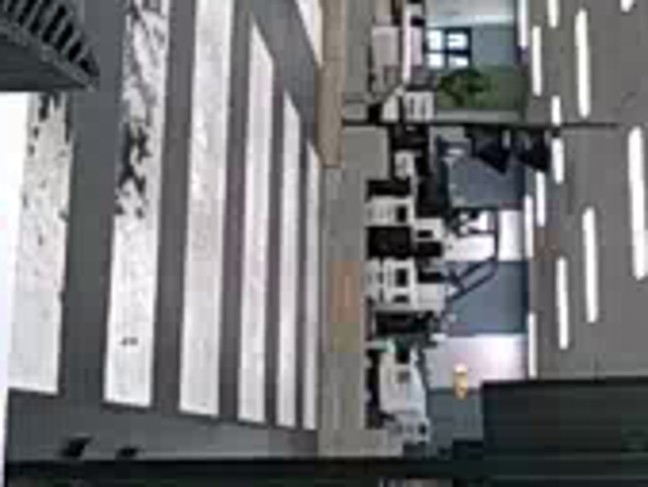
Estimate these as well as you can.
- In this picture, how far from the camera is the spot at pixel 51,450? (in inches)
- Roughly 92.0 in
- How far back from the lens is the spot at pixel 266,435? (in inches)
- Roughly 192.4 in
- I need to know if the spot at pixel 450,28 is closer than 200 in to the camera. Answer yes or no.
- No
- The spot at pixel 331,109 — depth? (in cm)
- Roughly 710.2 cm
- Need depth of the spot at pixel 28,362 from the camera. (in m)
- Roughly 2.236 m
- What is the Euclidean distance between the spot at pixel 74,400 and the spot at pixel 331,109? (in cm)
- Roughly 493.9 cm
